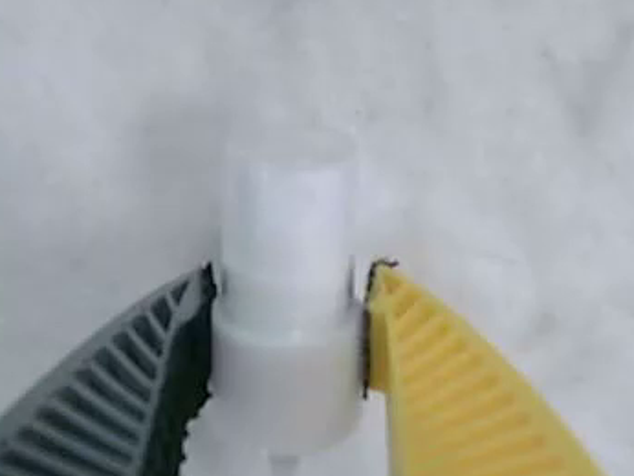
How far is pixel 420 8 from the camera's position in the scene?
0.454 feet

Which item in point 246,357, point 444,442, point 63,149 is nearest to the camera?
point 444,442

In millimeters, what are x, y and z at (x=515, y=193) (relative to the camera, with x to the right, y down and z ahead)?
(34, -8, 141)

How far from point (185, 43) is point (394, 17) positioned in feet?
0.121

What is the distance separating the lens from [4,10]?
144 millimetres

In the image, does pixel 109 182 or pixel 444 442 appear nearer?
pixel 444 442

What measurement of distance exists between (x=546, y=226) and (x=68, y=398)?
0.270 feet

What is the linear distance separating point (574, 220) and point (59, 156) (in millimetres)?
91

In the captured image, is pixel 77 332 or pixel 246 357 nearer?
pixel 246 357

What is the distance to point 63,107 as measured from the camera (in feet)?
0.480

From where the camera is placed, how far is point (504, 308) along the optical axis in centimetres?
14.5

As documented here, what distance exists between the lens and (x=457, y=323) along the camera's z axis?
0.387ft

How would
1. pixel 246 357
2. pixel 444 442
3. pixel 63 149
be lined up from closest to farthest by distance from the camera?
1. pixel 444 442
2. pixel 246 357
3. pixel 63 149

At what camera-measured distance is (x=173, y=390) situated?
0.349 feet

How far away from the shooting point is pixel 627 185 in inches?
5.49

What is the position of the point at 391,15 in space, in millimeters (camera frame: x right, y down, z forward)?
(13, -38, 139)

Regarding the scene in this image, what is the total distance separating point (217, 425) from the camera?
152 mm

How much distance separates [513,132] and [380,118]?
0.89 inches

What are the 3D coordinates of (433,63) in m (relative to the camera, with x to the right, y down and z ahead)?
(0.020, -0.030, 0.139)

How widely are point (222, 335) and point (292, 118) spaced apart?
4.2 cm

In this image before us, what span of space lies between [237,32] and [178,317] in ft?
0.175

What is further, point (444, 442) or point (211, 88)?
point (211, 88)

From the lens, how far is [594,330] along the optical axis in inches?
5.66
